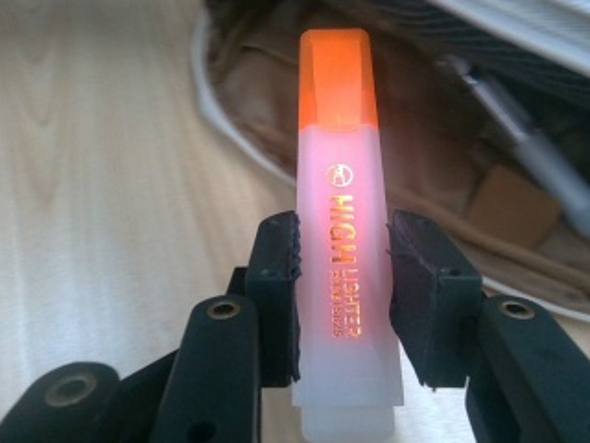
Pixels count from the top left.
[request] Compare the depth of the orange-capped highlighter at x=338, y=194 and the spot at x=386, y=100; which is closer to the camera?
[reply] Checking the orange-capped highlighter at x=338, y=194 against the spot at x=386, y=100, the one with less depth is the orange-capped highlighter at x=338, y=194.
